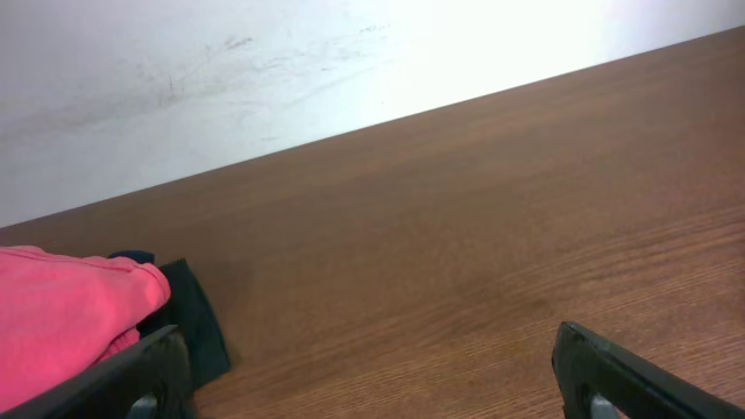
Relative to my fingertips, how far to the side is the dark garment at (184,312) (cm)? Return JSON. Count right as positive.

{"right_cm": -16.8}

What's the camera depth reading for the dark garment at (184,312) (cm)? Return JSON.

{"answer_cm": 33.5}

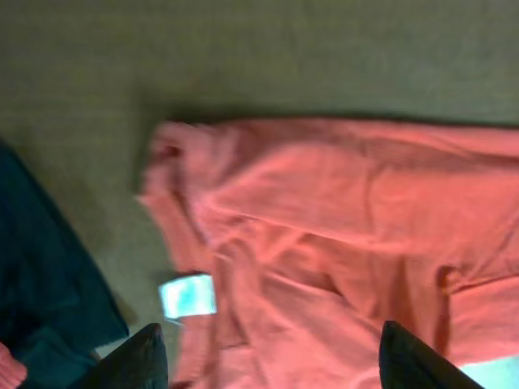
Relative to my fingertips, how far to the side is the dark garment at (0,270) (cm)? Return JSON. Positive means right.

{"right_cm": -18.7}

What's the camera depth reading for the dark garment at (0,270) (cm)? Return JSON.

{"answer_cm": 25.3}

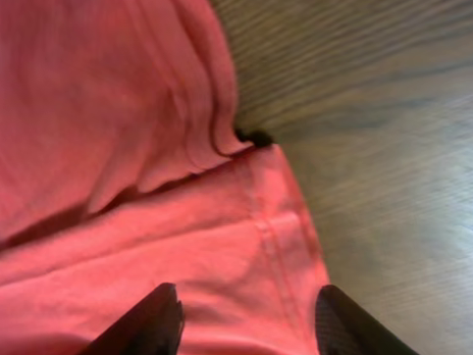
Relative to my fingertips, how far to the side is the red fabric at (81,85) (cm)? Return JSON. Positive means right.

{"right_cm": -7.4}

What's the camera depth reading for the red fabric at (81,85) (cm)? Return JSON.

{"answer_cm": 14.6}

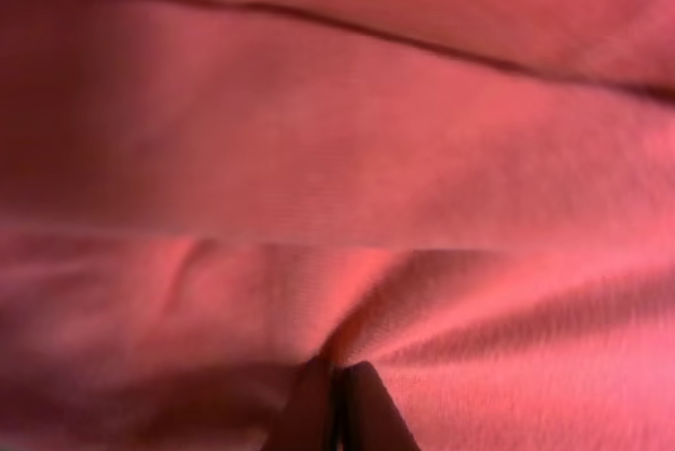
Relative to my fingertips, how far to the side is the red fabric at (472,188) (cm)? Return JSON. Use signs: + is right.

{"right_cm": 2.5}

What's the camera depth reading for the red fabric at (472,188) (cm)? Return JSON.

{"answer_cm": 8.8}

